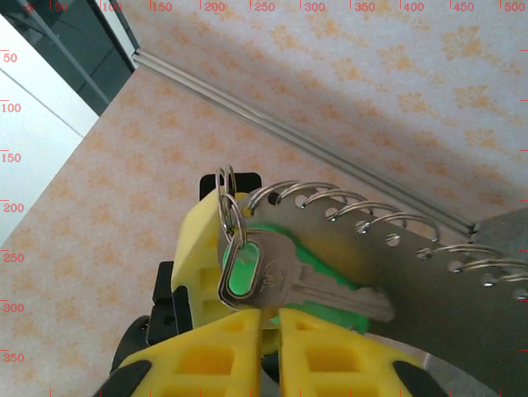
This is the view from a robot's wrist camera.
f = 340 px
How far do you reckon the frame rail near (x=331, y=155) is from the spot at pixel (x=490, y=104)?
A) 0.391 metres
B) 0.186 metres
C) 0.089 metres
A
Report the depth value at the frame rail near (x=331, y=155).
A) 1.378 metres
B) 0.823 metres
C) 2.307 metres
B
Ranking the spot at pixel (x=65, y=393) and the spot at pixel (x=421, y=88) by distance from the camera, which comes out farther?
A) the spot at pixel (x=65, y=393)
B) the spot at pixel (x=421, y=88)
A
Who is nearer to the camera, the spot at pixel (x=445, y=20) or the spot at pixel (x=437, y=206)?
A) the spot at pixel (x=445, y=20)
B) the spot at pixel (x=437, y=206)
A
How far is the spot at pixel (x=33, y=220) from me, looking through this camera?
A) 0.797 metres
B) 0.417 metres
A
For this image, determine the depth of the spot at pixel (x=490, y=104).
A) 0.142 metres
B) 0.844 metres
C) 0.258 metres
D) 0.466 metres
D
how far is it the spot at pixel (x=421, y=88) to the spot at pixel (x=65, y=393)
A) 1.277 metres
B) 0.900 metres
B
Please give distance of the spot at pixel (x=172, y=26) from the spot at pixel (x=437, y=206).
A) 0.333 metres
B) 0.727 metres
B
